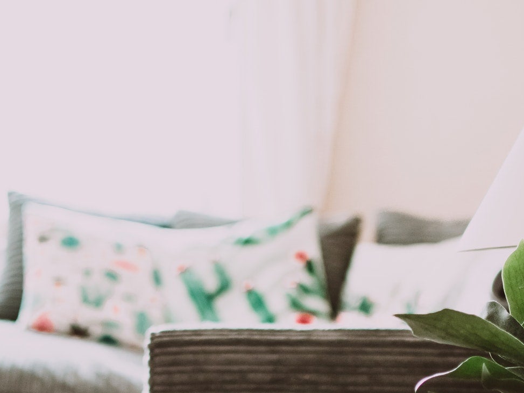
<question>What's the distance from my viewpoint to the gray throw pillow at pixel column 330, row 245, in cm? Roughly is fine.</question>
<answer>287 cm</answer>
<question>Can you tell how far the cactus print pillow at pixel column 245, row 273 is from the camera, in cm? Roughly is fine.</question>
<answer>269 cm</answer>
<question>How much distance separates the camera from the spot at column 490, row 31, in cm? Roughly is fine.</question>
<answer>331 cm</answer>
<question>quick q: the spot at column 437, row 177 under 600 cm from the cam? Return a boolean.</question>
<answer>true</answer>
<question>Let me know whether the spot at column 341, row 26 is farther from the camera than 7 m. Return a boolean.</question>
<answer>false</answer>
